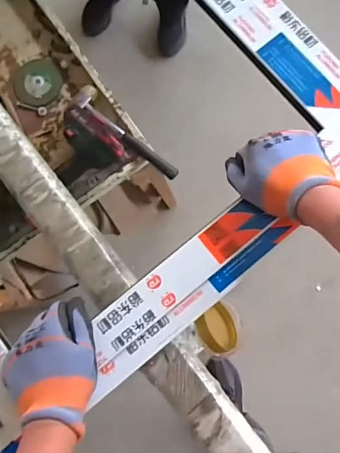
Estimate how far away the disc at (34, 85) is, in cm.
81.8
